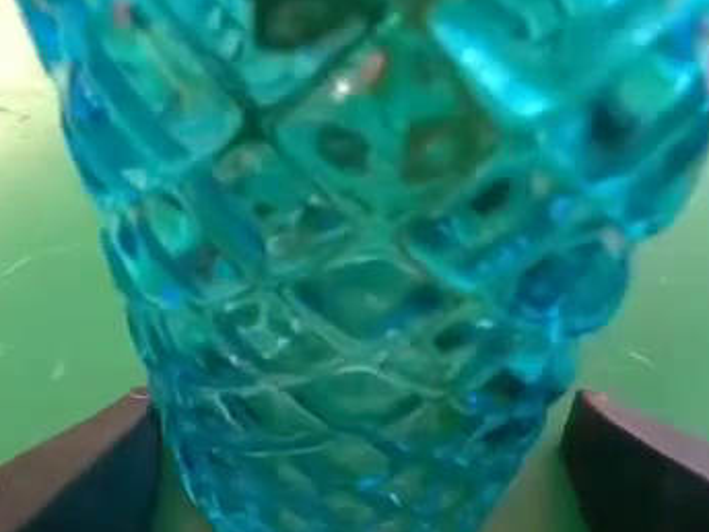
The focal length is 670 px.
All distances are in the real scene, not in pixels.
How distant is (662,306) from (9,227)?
0.439ft

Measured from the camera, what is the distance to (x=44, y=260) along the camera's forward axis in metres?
0.132

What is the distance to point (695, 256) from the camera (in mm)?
144

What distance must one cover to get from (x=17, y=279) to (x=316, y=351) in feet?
0.301

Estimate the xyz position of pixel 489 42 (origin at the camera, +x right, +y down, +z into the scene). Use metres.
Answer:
(0.009, -0.015, 0.047)

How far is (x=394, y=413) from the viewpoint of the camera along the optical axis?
0.231 feet

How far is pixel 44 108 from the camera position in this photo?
0.537ft

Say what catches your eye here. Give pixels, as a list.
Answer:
- blue glass vase (361,240)

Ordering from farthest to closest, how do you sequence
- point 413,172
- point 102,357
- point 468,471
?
point 102,357
point 468,471
point 413,172

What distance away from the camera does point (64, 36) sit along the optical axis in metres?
0.052

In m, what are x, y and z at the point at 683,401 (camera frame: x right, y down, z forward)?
(0.057, 0.024, 0.121)

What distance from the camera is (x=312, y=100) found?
0.048m

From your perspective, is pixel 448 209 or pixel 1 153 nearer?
pixel 448 209

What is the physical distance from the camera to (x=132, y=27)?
48 mm

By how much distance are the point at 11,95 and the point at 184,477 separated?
0.120m

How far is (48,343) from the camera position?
122 mm

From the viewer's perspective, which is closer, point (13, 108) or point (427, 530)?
point (427, 530)

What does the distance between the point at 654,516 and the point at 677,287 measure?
72 millimetres
